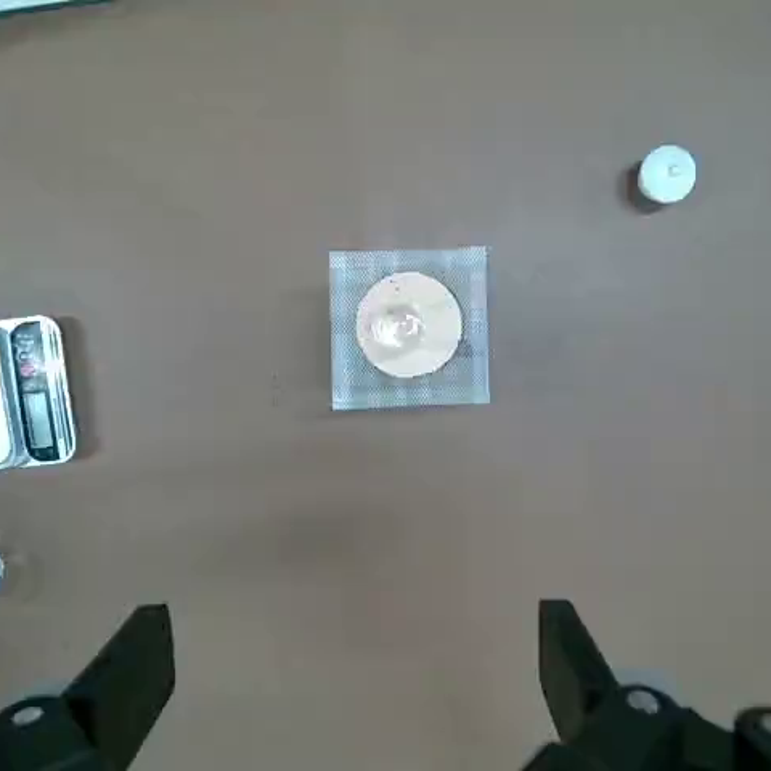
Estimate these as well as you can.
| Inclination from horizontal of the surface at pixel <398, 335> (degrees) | 4 |
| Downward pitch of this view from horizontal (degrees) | 86 |
